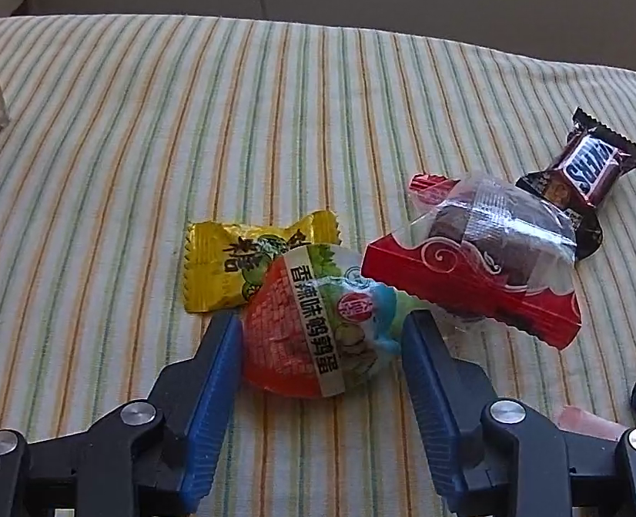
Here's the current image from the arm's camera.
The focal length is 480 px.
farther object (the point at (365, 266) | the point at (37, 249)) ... point at (37, 249)
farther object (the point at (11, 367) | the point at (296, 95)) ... point at (296, 95)
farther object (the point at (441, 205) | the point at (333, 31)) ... point at (333, 31)
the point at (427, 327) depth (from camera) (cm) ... 11.0
